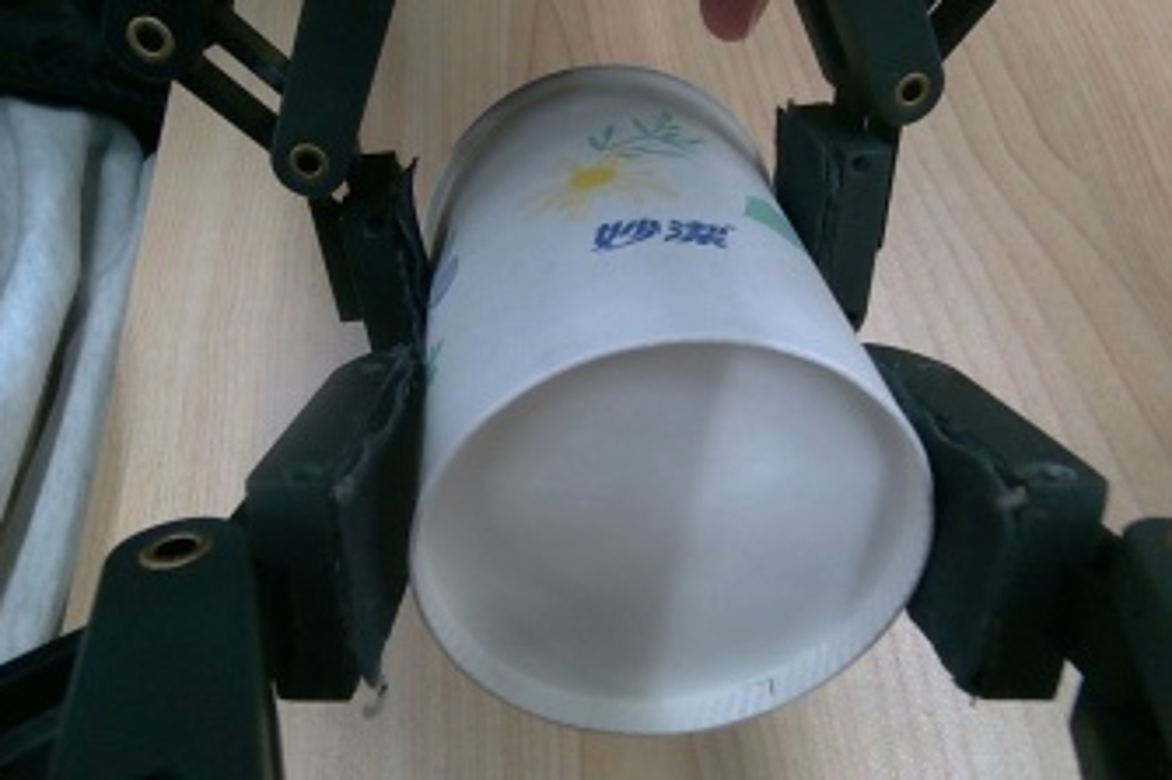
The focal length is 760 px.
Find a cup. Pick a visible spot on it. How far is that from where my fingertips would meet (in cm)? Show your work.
Where the fingertips would meet: at (635, 404), depth ≈ 11.2 cm
Cup: at (673, 526), depth ≈ 7.2 cm
Ahead = object depth - fingertip depth = 7.2 - 11.2 = -4.0 cm
Right of the fingertips ≈ 0.0 cm
Down from the fingertips ≈ 0.9 cm
Total distance = sqrt(ahead^2 + right^2 + down^2) = sqrt((-4.0)^2 + 0.0^2 + 0.9^2) = 4.1 cm
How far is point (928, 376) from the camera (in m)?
0.084
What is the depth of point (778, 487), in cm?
7.1
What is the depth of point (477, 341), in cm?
7.4
